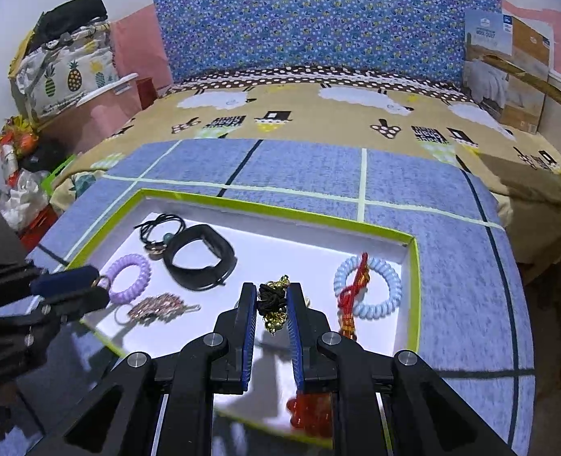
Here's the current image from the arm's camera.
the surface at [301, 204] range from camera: 25.6 cm
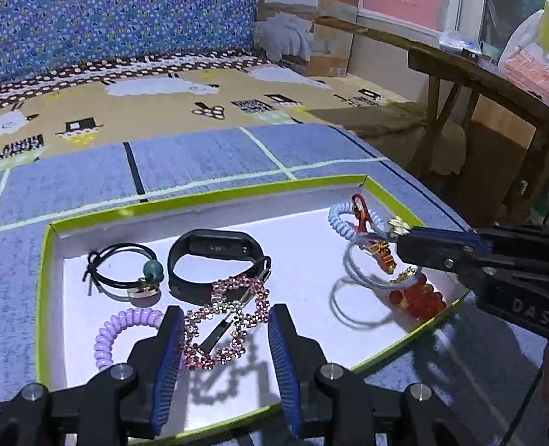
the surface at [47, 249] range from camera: 15.0 cm
